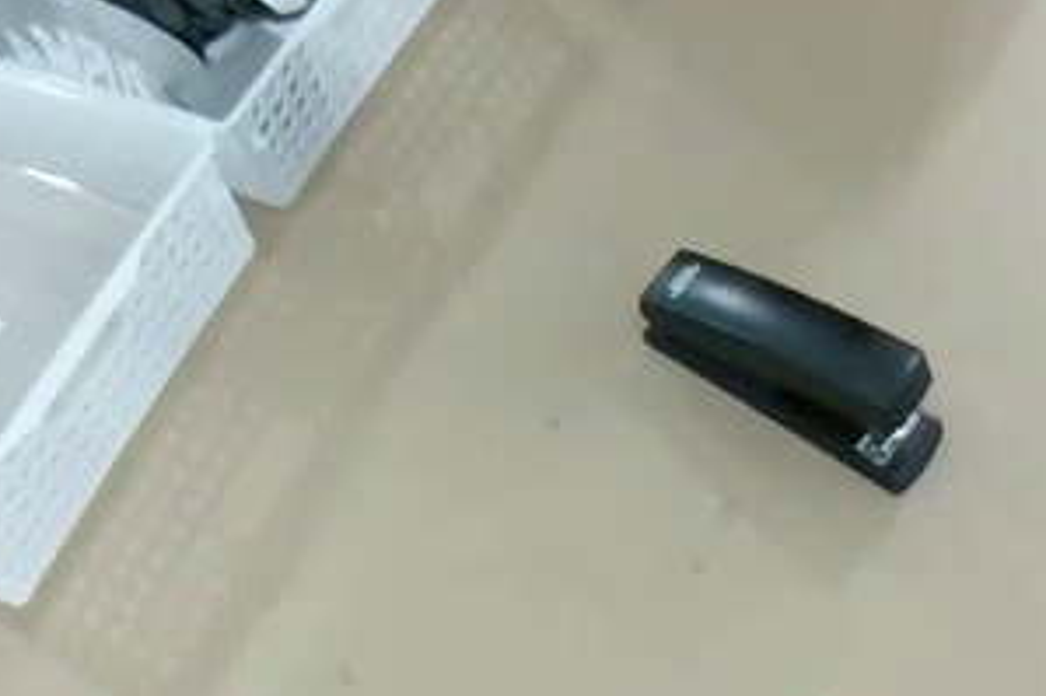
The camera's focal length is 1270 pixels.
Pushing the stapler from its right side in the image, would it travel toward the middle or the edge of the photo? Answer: the middle
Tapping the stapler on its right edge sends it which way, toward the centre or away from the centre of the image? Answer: toward the centre
